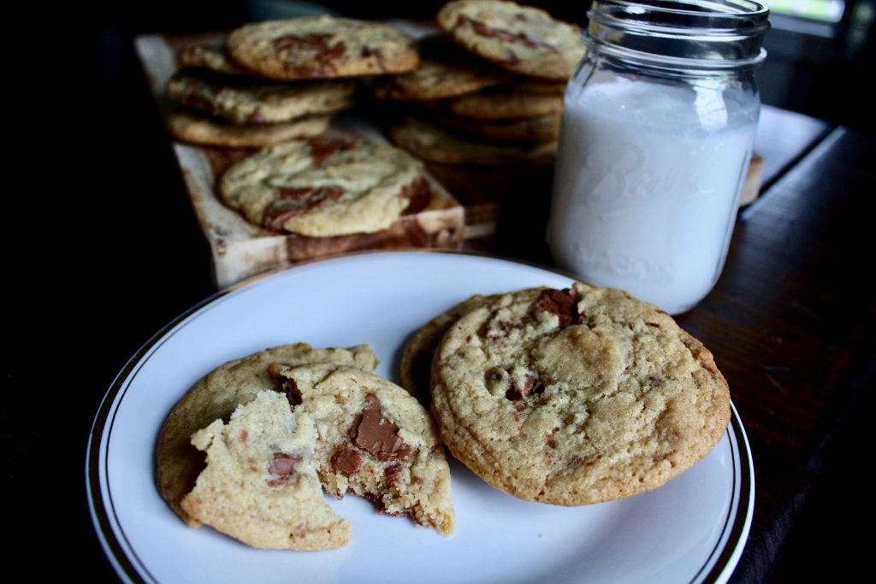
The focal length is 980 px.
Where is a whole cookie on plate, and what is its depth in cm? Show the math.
Pixel: (577, 396)
Opposite edges: (432, 382), (729, 406)
Span in the image = √((729 − 432)² + (406 − 382)²) = 298 px
True span ≈ 9.4 cm
Depth = focal length × true span ÷ span in the image = 980 × 9.4 ÷ 298 = 30.9 cm
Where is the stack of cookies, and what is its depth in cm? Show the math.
Pixel: (280, 79)
Opposite edges: (171, 116), (411, 39)
Span in the image = √((411 − 171)² + (116 − 39)²) = 252 px
True span ≈ 12.2 cm
Depth = focal length × true span ÷ span in the image = 980 × 12.2 ÷ 252 = 47.4 cm
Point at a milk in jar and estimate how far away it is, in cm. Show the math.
Pixel: (650, 186)
Opposite edges: (627, 290), (672, 86)
Span in the image = √((672 − 627)² + (290 − 86)²) = 209 px
True span ≈ 7.9 cm
Depth = focal length × true span ÷ span in the image = 980 × 7.9 ÷ 209 = 37.0 cm
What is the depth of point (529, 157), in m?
0.48
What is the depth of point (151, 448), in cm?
30.6
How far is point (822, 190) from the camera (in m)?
0.52
